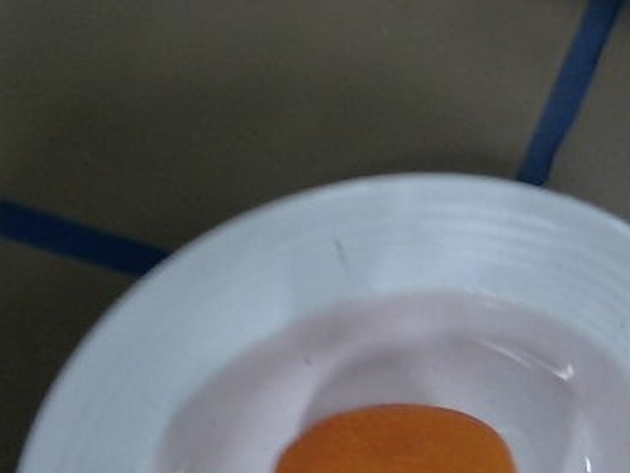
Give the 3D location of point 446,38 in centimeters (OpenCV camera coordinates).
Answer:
(3.6, -5.4, 22.0)

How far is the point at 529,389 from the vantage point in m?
0.235

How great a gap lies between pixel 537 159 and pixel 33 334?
0.500 ft

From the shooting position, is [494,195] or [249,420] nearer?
[494,195]

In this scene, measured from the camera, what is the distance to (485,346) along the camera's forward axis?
0.227m

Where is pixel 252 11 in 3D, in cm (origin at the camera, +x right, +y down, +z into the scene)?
(-1.6, -5.9, 21.2)

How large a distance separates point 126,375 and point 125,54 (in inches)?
3.28

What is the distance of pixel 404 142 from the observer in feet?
0.740

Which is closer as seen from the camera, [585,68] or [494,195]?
[494,195]

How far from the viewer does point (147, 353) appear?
19.9 centimetres

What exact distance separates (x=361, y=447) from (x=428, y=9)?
11.7cm

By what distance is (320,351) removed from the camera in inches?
8.67

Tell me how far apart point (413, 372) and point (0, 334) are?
11.9 centimetres

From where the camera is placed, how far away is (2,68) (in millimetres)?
210

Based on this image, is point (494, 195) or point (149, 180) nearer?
point (494, 195)

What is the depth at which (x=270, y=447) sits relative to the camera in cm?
23.4

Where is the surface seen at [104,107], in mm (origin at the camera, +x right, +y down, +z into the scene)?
(-56, -34, 215)

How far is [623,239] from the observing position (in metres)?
0.206

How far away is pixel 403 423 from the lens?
200mm

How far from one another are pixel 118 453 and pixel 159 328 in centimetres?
3.8
